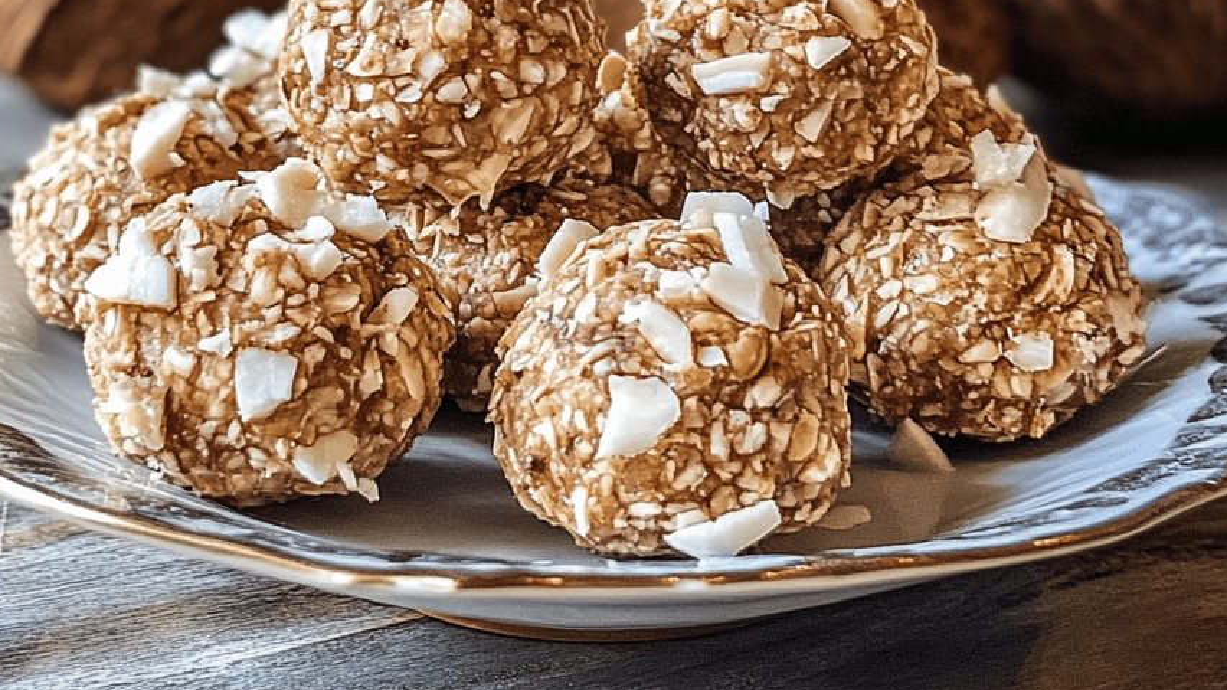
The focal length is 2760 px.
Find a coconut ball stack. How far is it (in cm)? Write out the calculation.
Position in the image: (571, 229)
Opposite edges: (13, 221), (1119, 247)
Span in the image = √((1119 - 13)² + (247 - 221)²) = 1106 px
Actual span ≈ 14.3 cm
Distance from the camera = focal length · actual span / span in the image = 2760 · 14.3 / 1106 = 35.7 cm
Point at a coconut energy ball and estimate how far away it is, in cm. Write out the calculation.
Position in the image: (673, 388)
Opposite edges: (490, 418), (843, 359)
Span in the image = √((843 - 490)² + (418 - 359)²) = 358 px
Actual span ≈ 4.3 cm
Distance from the camera = focal length · actual span / span in the image = 2760 · 4.3 / 358 = 33.2 cm
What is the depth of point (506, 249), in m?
0.369
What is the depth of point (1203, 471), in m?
0.332
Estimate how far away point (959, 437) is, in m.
0.366
